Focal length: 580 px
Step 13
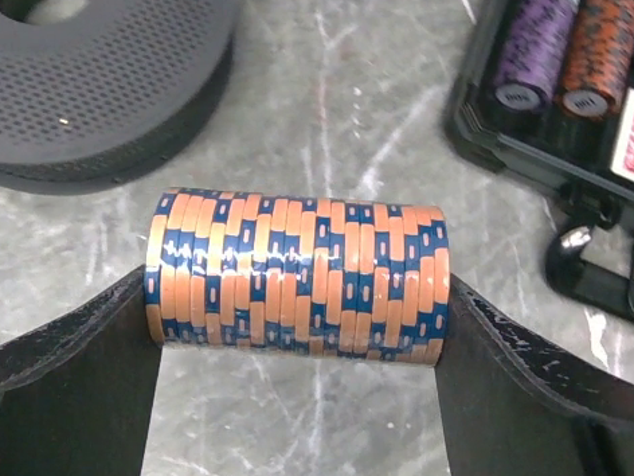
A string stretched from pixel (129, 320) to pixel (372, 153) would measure 279mm.
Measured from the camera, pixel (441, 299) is 126mm away.
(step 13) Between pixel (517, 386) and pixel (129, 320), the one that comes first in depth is pixel (517, 386).
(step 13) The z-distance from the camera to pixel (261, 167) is 359mm.
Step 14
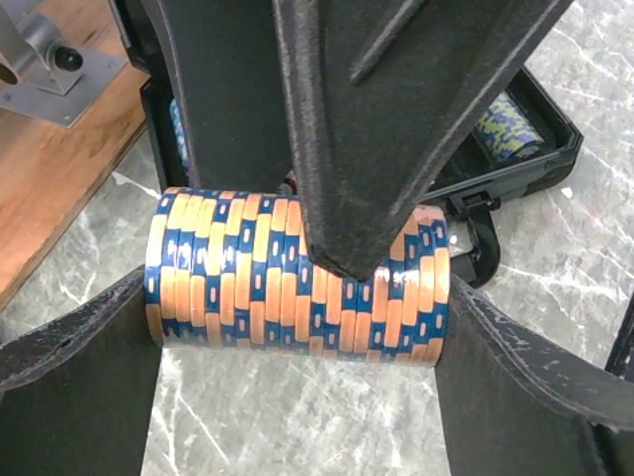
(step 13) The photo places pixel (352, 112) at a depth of 375mm.
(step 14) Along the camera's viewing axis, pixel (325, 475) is 375mm out.
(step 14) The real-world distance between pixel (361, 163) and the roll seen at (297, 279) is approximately 34mm.
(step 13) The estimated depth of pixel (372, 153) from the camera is 372mm.
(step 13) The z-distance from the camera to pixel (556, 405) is 69mm.
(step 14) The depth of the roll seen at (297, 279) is 126mm.
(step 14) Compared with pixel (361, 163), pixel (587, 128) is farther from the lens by 405mm.
